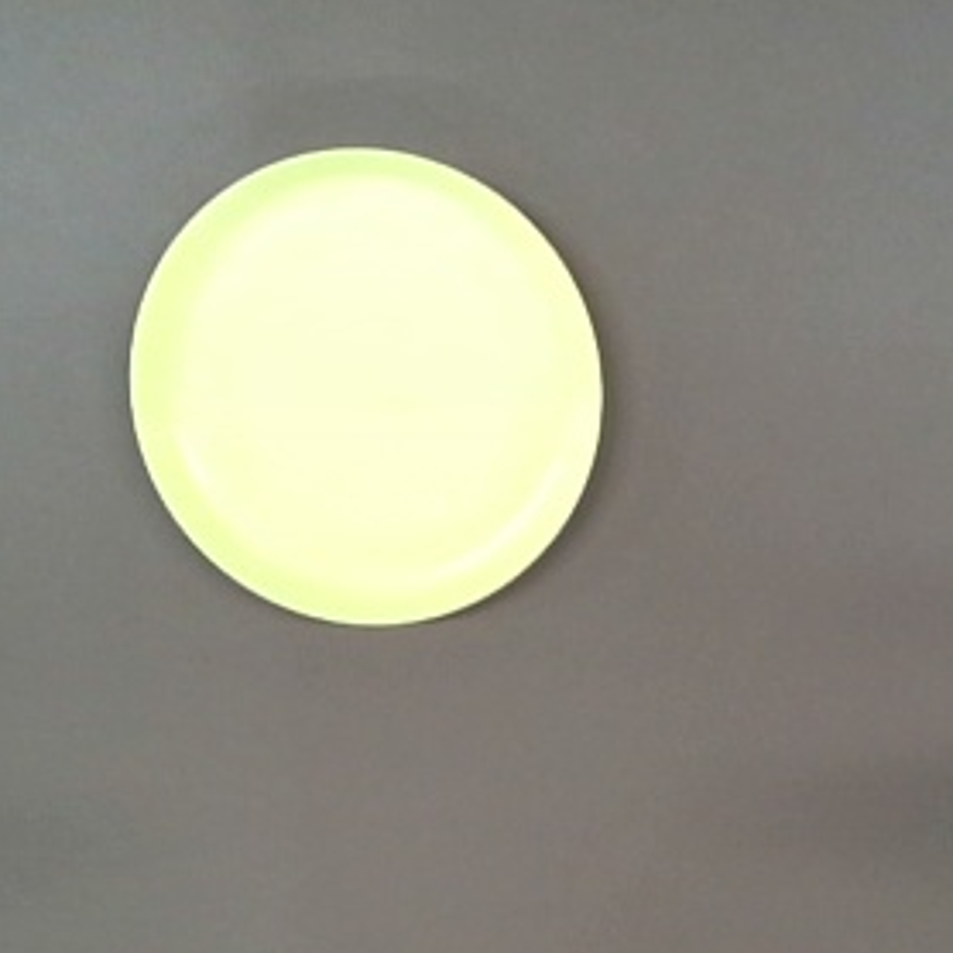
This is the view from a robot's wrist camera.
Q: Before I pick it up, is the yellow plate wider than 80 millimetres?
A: Yes.
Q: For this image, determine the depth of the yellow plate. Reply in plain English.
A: It's roughly 533 millimetres from the lens.
